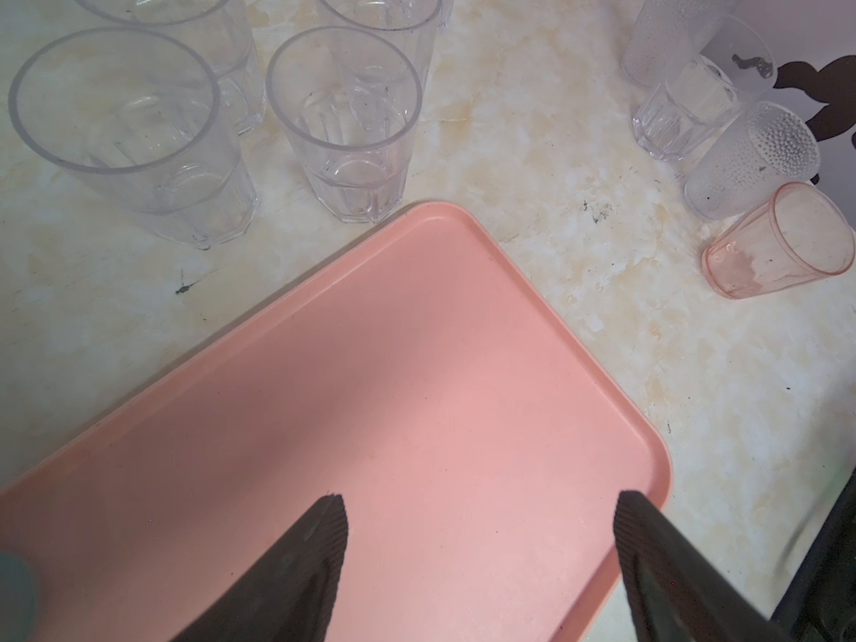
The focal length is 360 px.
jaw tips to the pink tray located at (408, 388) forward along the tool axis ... 0.138 metres
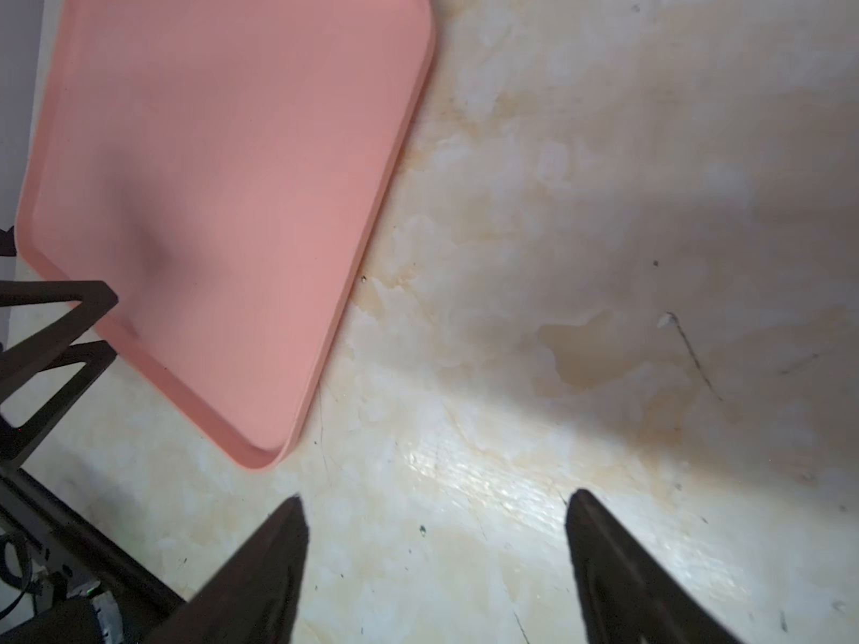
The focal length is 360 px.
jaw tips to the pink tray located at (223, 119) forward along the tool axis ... 0.216 metres
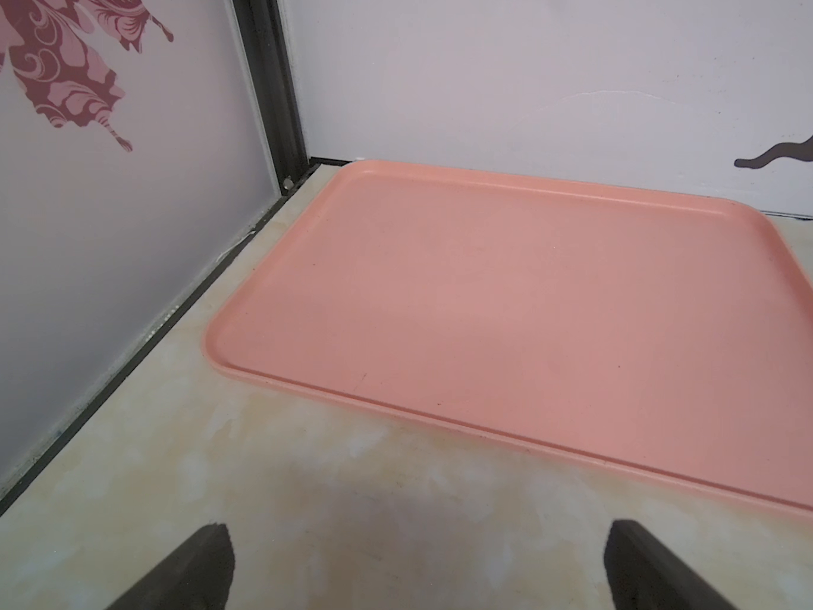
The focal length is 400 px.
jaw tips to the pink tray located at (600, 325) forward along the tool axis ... 0.174 metres
